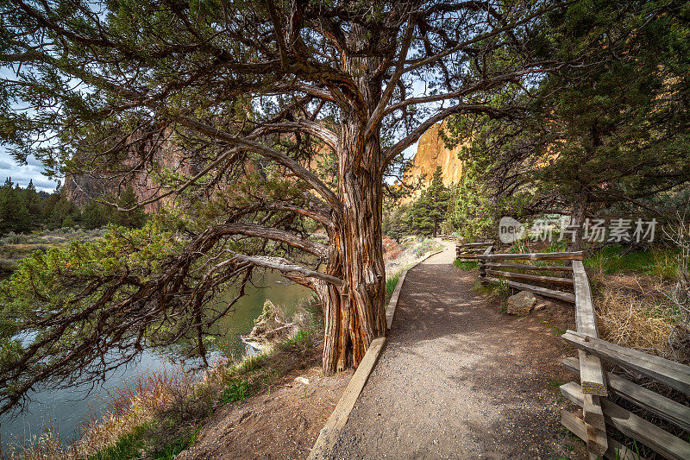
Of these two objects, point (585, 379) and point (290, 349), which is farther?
point (290, 349)

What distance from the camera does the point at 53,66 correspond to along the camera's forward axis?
5.68 ft

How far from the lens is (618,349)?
2.13 m

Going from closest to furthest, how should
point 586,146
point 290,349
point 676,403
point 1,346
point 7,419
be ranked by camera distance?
point 676,403
point 1,346
point 586,146
point 290,349
point 7,419

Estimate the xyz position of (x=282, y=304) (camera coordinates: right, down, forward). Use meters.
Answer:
(-4.00, 4.75, 15.72)

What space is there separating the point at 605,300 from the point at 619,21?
13.9 feet

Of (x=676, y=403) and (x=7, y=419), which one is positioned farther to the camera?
(x=7, y=419)

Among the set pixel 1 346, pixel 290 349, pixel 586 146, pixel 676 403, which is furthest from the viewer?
pixel 290 349

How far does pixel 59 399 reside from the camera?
857 centimetres

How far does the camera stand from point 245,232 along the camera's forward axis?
420 cm

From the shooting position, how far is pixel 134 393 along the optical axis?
7254 millimetres

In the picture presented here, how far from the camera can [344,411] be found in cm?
277

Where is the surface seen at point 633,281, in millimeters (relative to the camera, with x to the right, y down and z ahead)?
(5126, 919, 4363)

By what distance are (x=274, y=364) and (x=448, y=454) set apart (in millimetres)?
4387

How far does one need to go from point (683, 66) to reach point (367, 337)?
7602 millimetres

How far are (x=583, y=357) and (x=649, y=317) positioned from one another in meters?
1.58

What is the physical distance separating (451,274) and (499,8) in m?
9.31

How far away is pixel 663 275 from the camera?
434cm

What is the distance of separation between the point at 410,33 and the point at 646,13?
3.75m

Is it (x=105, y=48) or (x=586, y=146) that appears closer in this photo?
(x=105, y=48)

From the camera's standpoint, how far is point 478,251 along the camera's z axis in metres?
12.4

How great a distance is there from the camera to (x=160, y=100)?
7.70 ft

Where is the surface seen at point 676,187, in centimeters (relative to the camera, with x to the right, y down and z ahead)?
(1127, -144, 834)
